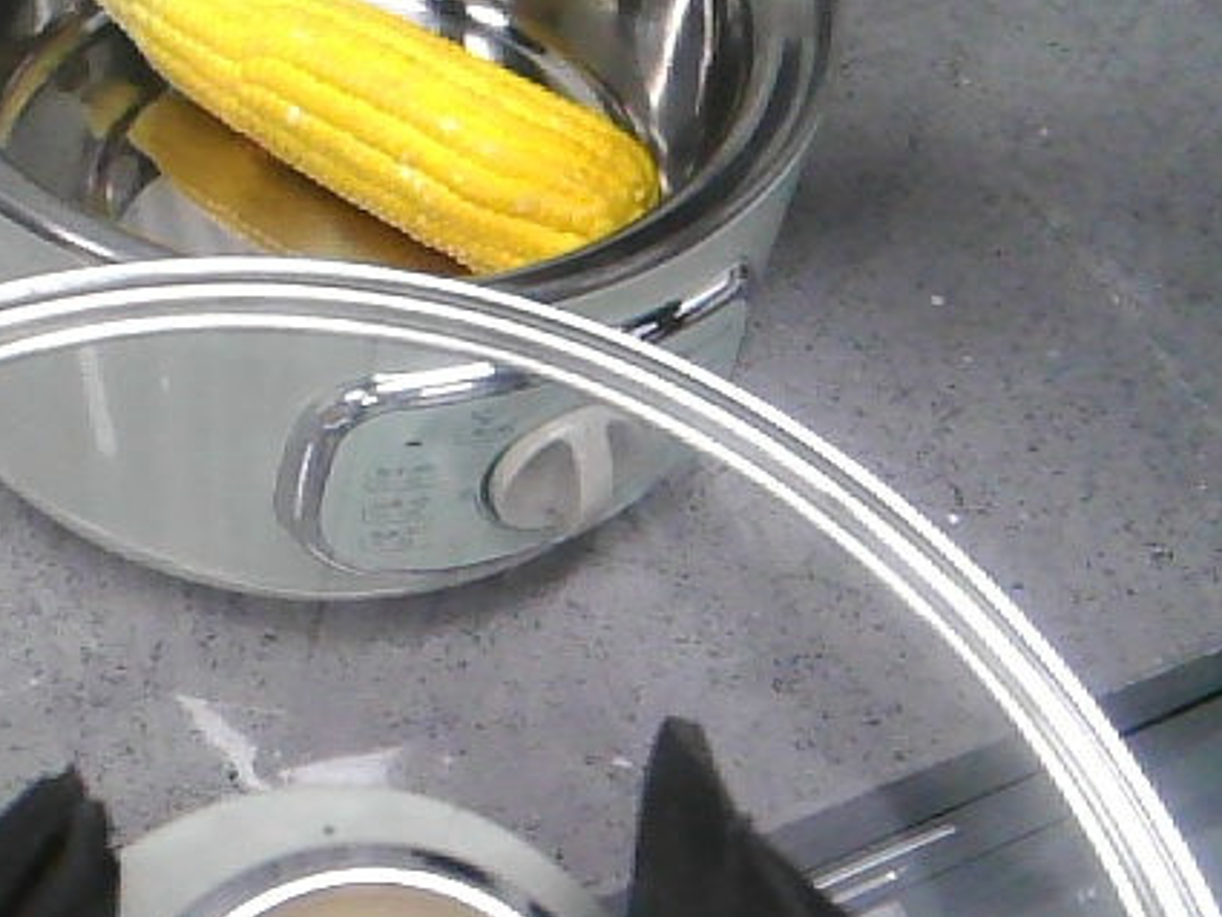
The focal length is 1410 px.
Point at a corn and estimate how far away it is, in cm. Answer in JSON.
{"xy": [464, 153], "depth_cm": 36.7}
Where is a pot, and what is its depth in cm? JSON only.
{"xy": [386, 469], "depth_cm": 30.9}
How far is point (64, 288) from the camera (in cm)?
17.1
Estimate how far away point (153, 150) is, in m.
0.438
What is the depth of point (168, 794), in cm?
36.4
